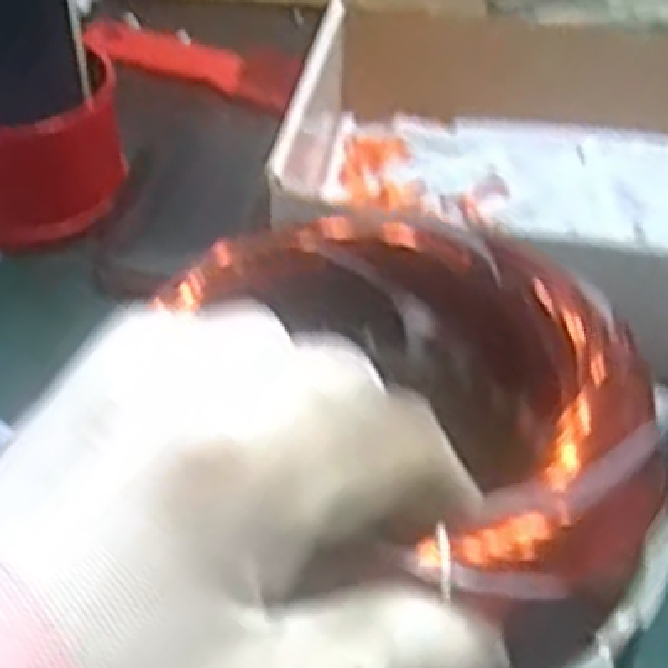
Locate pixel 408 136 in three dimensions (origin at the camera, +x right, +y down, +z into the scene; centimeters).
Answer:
(4.0, -10.4, 68.7)

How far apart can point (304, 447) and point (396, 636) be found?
4.7cm

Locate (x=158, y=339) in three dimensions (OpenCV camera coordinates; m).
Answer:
(-0.039, 0.001, 0.279)

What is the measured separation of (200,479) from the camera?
22.9cm

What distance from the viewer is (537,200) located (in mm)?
634

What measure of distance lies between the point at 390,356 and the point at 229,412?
0.434 feet

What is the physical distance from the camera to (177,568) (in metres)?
0.23

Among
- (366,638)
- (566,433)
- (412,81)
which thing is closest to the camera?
(366,638)

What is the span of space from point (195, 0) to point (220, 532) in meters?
0.69

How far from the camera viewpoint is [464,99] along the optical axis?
2.301 ft

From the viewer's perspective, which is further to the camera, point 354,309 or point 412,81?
point 412,81

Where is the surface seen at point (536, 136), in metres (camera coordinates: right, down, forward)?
(0.107, -0.103, 0.683)

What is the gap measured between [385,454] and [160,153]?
448 millimetres

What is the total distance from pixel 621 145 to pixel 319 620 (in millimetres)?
482

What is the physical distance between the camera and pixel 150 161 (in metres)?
0.67

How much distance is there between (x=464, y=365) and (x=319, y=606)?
0.13m

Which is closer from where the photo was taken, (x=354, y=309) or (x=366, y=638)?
(x=366, y=638)

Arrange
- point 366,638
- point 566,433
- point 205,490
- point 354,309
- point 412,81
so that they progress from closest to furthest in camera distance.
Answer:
point 205,490, point 366,638, point 566,433, point 354,309, point 412,81

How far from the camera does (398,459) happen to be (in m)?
0.25

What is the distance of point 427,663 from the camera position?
25.7 cm

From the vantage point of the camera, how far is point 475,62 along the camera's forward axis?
69.3 cm

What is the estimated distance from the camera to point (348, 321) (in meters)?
0.37
